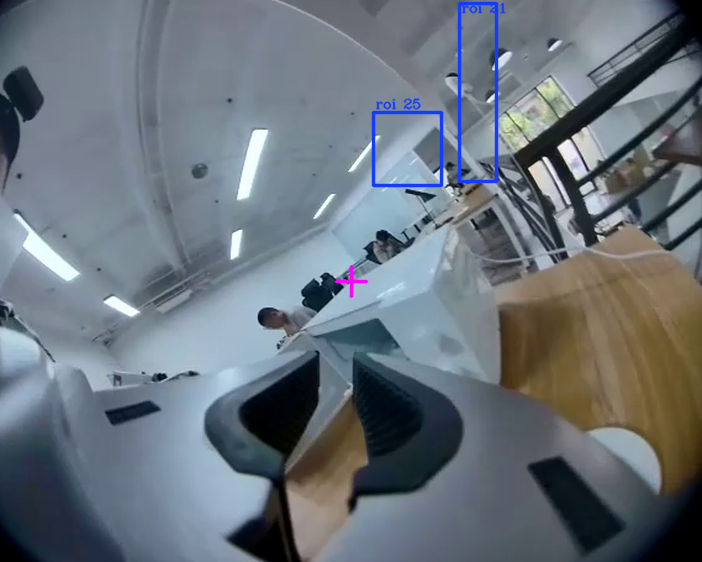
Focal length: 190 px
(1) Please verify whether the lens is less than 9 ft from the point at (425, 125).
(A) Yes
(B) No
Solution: (B) No
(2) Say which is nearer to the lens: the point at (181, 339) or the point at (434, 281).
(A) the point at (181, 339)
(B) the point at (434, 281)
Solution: (B) the point at (434, 281)
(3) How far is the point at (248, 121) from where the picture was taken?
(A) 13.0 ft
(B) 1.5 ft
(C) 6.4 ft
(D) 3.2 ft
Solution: (C) 6.4 ft
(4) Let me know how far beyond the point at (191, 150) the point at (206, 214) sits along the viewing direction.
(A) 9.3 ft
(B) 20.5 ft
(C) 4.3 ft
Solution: (C) 4.3 ft
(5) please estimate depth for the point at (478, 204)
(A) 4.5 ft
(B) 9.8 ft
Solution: (A) 4.5 ft
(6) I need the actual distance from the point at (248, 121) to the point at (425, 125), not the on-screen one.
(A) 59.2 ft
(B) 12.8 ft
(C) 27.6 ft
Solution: (B) 12.8 ft
